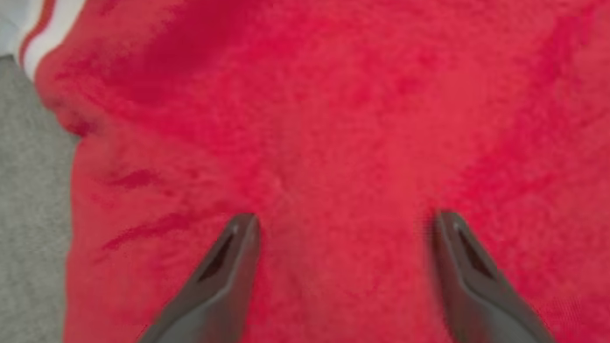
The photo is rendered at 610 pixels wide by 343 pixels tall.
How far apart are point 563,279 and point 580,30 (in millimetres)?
74

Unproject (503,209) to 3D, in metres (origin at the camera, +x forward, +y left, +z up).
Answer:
(0.103, -0.049, -0.009)

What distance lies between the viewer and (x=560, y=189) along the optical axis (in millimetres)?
102

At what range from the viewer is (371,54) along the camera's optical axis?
0.397ft

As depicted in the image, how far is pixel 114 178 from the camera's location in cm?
10.6

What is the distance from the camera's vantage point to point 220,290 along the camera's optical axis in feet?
0.272

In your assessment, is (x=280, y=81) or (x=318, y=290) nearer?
(x=318, y=290)

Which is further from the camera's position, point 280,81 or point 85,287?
point 280,81

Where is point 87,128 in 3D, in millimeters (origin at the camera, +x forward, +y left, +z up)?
(111, 54, 11)

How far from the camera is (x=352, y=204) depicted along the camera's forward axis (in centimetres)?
10.2

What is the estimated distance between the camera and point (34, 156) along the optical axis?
11.3 cm

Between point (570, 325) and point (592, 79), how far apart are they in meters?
0.067

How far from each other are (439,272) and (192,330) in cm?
5.4

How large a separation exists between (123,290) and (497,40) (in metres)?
0.118

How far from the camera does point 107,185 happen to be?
0.106 meters

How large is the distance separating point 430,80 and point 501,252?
0.164 ft

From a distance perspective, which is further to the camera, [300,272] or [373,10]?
[373,10]

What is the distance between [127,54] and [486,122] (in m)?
0.095

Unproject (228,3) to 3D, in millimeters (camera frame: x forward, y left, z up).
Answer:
(118, 20, 45)

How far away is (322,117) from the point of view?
11.2 cm

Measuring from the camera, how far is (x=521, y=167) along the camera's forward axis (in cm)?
10.7
